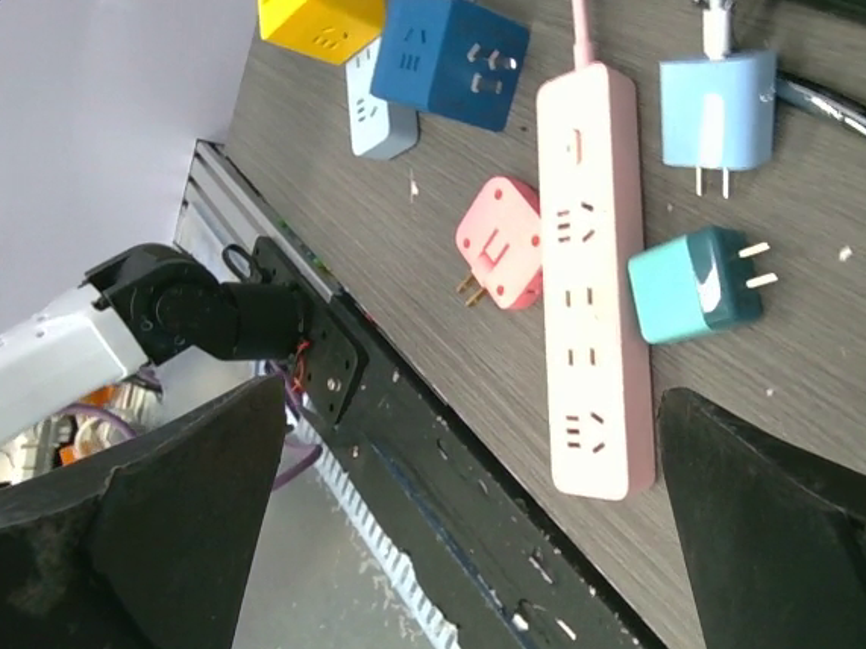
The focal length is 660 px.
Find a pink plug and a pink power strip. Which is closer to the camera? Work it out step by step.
Pink plug: pixel (499, 231), depth: about 36.5 cm
Pink power strip: pixel (589, 122), depth: about 30.7 cm
Depths: 30.7 < 36.5
Answer: pink power strip
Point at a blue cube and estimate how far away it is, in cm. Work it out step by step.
Pixel: (454, 46)
Endpoints: (383, 39), (518, 76)
Size in pixels = sqrt((518 - 383)^2 + (76 - 39)^2) = 140 px
Real size: about 7.9 cm
Depth = focal length * real size / size in pixels = 660 * 7.9 / 140 = 37.2 cm
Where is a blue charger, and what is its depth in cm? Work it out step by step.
Pixel: (695, 281)
Endpoints: (632, 299), (755, 269)
Size in pixels = sqrt((755 - 632)^2 + (299 - 269)^2) = 127 px
Real size: about 5.1 cm
Depth = focal length * real size / size in pixels = 660 * 5.1 / 127 = 26.5 cm
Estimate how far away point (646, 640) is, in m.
0.313
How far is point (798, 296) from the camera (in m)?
0.264
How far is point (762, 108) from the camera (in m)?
0.251
